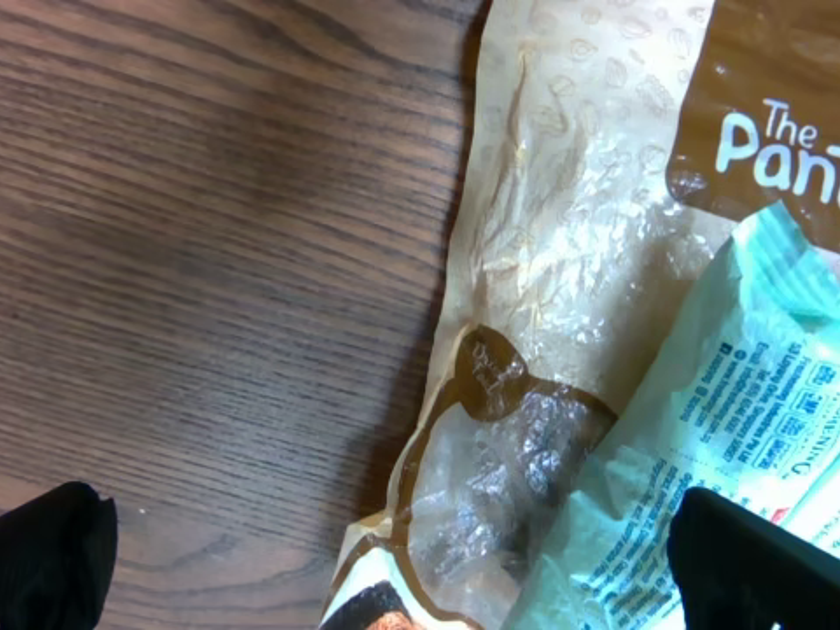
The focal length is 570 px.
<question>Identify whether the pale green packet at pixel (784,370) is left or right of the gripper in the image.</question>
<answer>Right.</answer>
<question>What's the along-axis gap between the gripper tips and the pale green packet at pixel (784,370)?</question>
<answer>0.3 in.</answer>
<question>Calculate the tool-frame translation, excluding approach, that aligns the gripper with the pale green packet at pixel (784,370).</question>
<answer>Right 2.6 in, up 1.0 in.</answer>
